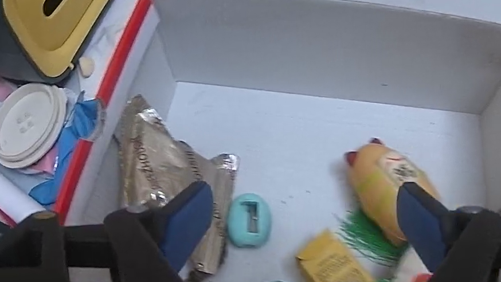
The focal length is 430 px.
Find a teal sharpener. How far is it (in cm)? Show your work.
Pixel: (249, 220)
Endpoints: (227, 220), (271, 220)
Size in pixels = 271 - 227 = 44 px
Actual size ≈ 3.1 cm
Depth = focal length × actual size / size in pixels = 430 × 3.1 / 44 = 30.3 cm
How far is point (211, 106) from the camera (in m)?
0.362
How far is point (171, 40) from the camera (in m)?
0.329
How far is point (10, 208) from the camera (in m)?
0.276
